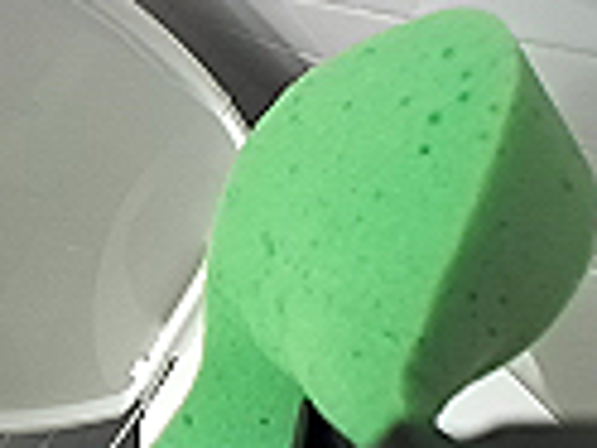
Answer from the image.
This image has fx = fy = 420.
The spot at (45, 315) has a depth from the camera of 35cm.
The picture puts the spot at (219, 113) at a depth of 36cm.
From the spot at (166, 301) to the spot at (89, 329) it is 8cm.
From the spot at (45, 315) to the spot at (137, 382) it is 11cm.
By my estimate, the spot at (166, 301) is 42cm from the camera.
